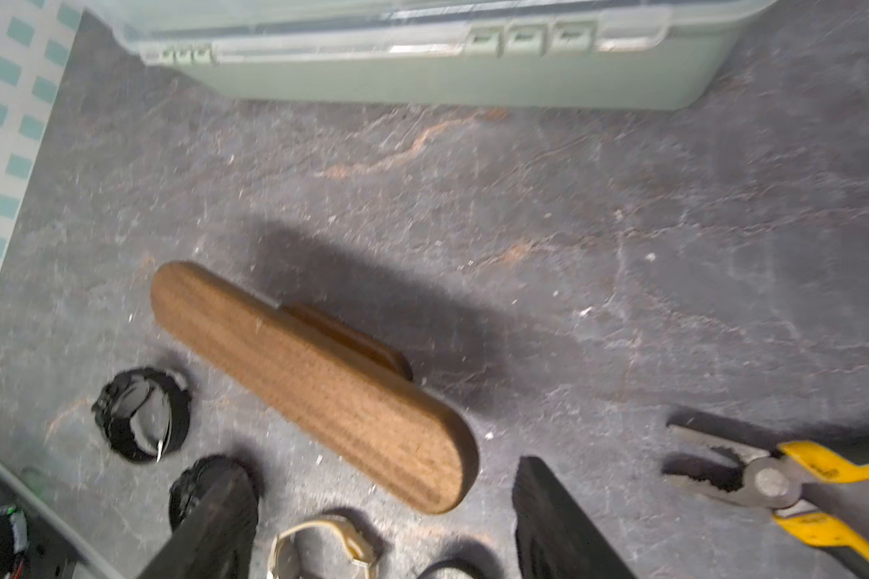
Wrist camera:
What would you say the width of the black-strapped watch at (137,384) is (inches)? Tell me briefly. The real-world width of the black-strapped watch at (137,384) is close to 3.3 inches.
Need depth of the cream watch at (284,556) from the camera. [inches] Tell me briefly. The cream watch at (284,556) has a depth from the camera of 12.3 inches.
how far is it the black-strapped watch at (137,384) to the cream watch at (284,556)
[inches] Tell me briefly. The black-strapped watch at (137,384) and the cream watch at (284,556) are 7.8 inches apart.
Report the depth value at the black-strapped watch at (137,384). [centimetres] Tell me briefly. From where the picture was taken, the black-strapped watch at (137,384) is about 39.9 centimetres away.
